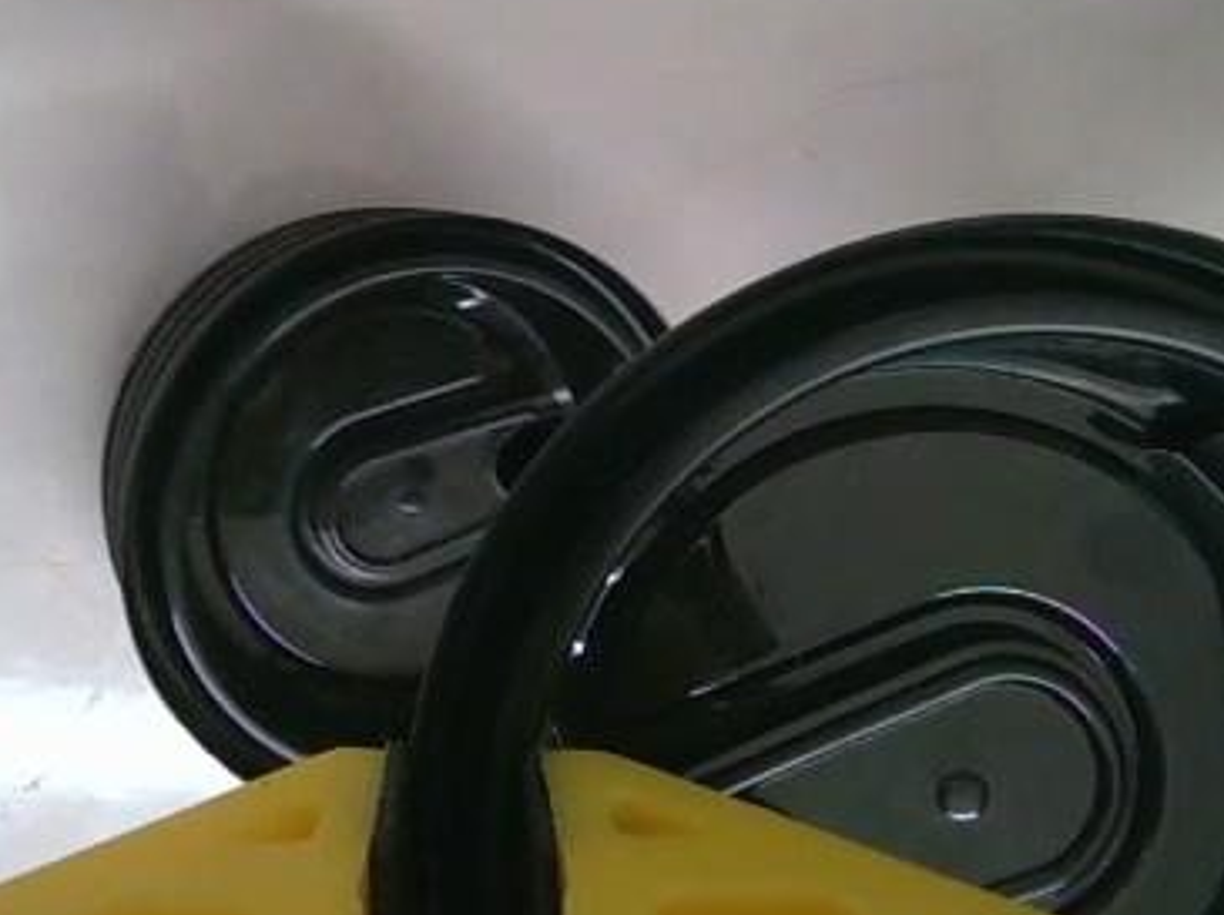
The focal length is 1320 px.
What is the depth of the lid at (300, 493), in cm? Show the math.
Actual span ≈ 7.9 cm
Opposite edges: (169, 701), (475, 220)
Apparent span = √((475 - 169)² + (701 - 220)²) = 570 px
Depth = focal length × actual span / apparent span = 1320 × 7.9 / 570 = 18.3 cm
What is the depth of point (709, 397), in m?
0.091
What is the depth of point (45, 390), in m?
0.228
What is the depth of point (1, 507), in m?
0.228
